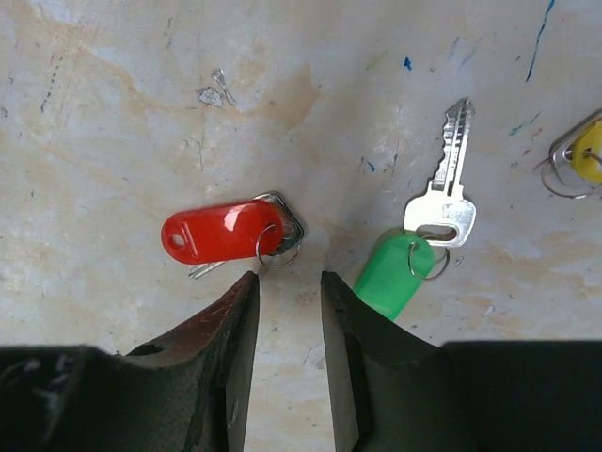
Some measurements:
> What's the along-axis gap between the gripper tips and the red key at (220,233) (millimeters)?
around 8 mm
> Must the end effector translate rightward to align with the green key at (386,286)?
yep
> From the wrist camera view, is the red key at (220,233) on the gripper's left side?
yep
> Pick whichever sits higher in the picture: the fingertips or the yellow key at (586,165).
the yellow key at (586,165)
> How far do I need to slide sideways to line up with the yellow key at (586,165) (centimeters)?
10 cm to the right
